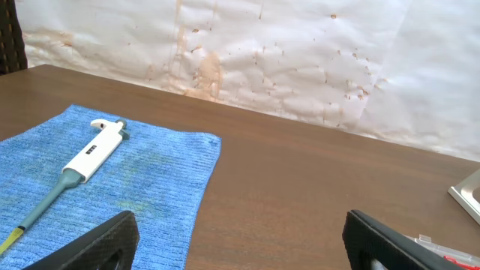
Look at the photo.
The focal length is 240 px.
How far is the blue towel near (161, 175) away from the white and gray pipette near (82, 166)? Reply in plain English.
About 10.0 centimeters apart.

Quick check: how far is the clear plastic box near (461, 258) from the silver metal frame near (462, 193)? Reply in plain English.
18.1 centimeters or so.

